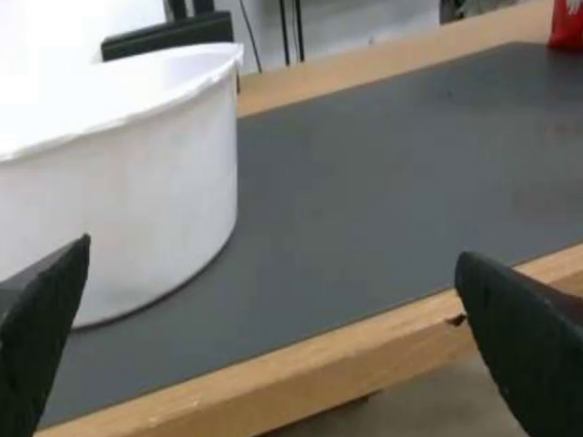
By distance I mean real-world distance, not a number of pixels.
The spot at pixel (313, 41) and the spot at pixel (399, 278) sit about 296.1 centimetres from each other.
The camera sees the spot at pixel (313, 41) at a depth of 309.0 centimetres.
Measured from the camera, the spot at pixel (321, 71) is 75.6 centimetres away.
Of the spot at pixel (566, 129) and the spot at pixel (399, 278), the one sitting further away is the spot at pixel (566, 129).
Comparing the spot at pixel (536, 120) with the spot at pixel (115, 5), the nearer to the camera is the spot at pixel (536, 120).
